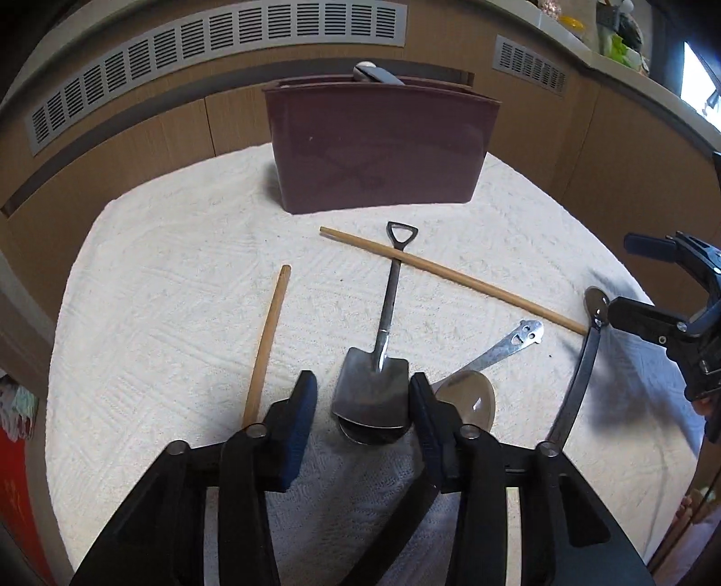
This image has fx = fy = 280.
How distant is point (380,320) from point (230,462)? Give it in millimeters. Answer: 108
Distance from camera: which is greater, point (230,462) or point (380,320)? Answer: point (380,320)
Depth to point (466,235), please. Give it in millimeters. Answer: 206
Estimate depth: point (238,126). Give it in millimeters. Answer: 298
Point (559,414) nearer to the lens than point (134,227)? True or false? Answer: True.
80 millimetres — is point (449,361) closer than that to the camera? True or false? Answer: False.
